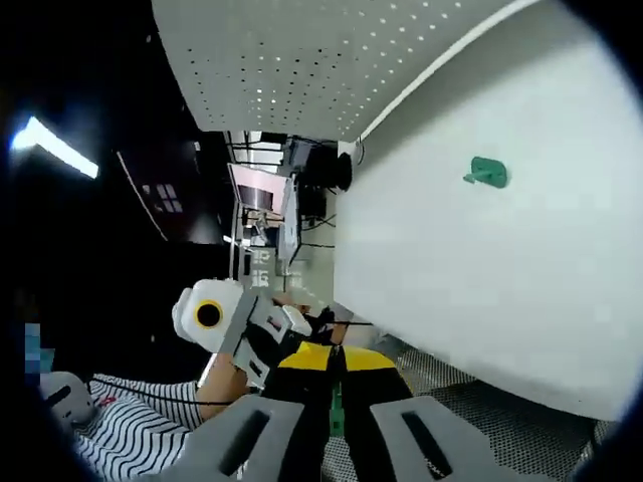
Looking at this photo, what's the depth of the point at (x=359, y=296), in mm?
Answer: 439 millimeters
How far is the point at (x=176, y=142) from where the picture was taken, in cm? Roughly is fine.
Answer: 43 centimeters
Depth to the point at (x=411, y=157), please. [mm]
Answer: 277 millimeters
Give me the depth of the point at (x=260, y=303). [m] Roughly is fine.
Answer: 0.19 meters
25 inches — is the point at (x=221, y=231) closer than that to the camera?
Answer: nope
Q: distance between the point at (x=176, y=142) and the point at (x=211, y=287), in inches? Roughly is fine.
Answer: 22 inches
